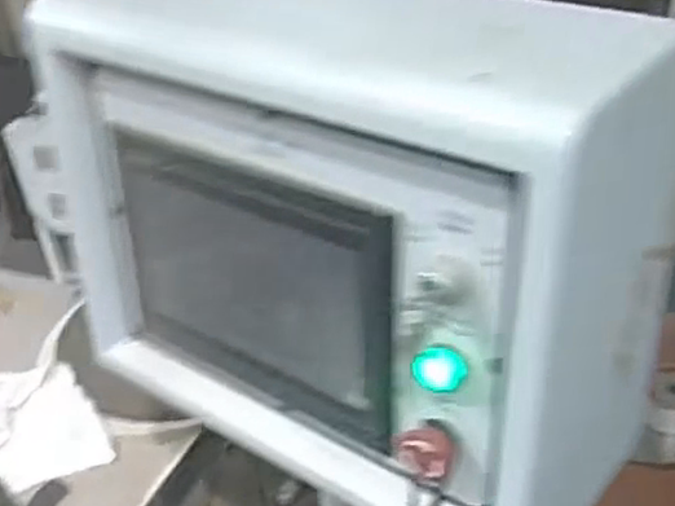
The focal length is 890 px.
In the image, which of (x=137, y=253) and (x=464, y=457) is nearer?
(x=464, y=457)

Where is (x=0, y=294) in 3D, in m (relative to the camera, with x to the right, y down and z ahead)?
(-0.575, 0.071, 1.507)

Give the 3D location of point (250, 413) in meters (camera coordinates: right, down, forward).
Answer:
(-0.073, 0.134, 0.733)

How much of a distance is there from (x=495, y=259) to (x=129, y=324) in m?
0.411

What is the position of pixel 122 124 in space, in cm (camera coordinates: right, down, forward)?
(-16.5, -9.8, 68.5)

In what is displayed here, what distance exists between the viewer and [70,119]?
70.7 centimetres

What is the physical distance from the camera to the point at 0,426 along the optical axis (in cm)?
116.4

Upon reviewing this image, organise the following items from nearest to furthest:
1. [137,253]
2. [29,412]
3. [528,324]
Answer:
1. [528,324]
2. [137,253]
3. [29,412]

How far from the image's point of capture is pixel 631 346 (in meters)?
0.586

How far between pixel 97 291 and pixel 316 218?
0.998ft

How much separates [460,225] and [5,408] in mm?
884

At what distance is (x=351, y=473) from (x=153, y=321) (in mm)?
233

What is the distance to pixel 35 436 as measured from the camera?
1.146 metres

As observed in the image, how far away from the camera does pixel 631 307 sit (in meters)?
0.574

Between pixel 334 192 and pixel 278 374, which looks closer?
pixel 334 192

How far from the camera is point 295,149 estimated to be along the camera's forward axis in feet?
1.893

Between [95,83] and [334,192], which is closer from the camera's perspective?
[334,192]

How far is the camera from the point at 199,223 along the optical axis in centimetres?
67.7

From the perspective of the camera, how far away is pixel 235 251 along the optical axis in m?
0.660

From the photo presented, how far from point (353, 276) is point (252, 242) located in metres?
0.099

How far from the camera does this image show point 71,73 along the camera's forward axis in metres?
0.676

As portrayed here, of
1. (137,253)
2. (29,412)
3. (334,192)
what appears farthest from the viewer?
(29,412)

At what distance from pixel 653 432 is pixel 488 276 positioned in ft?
2.177
